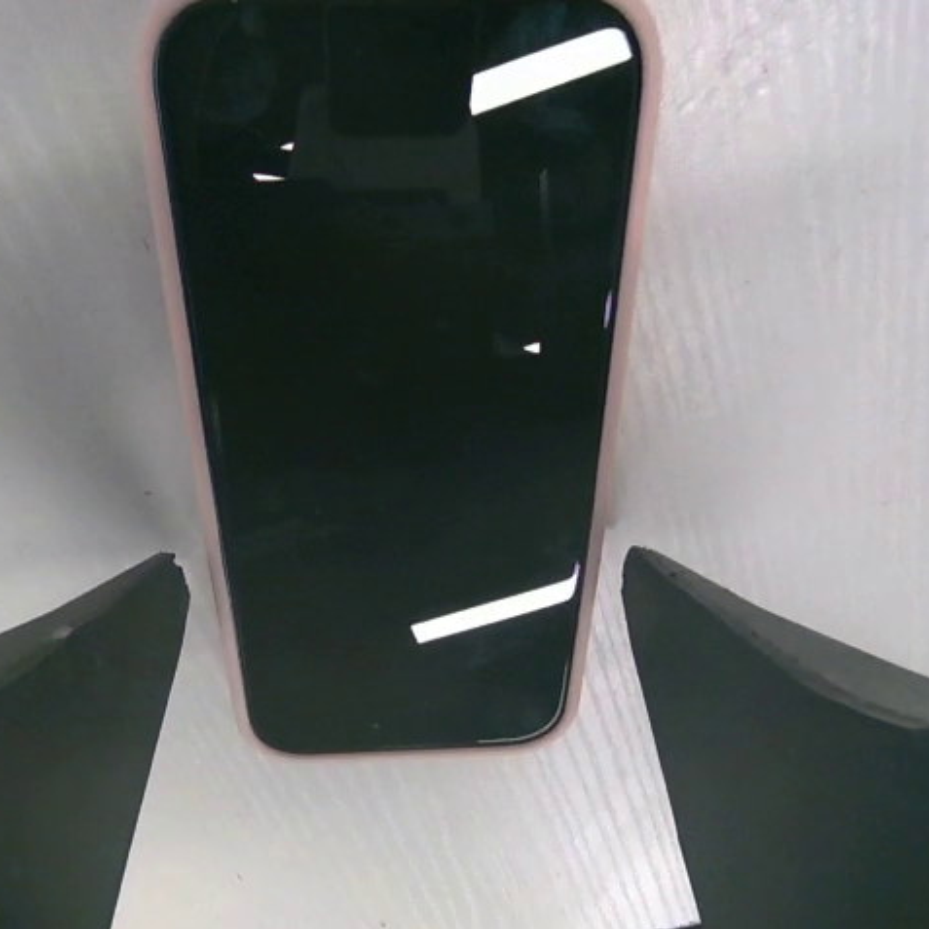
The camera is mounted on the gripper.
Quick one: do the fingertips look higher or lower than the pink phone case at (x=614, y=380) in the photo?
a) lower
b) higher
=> a
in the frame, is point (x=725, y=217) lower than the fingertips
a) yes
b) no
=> b
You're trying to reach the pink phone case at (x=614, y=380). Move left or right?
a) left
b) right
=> b
